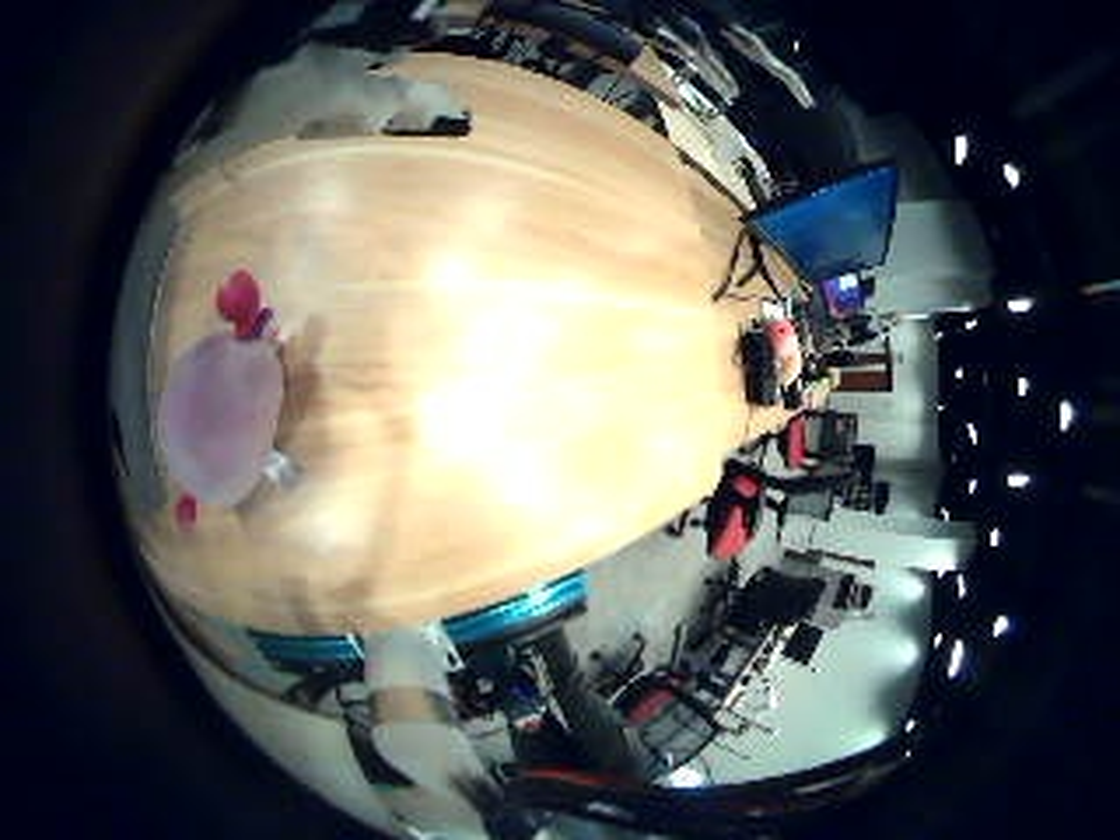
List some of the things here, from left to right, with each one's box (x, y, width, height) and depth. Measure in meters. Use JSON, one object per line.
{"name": "pink plush toy", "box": [766, 318, 36, 67], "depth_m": 0.619}
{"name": "red office chair", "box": [777, 413, 31, 56], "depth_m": 1.683}

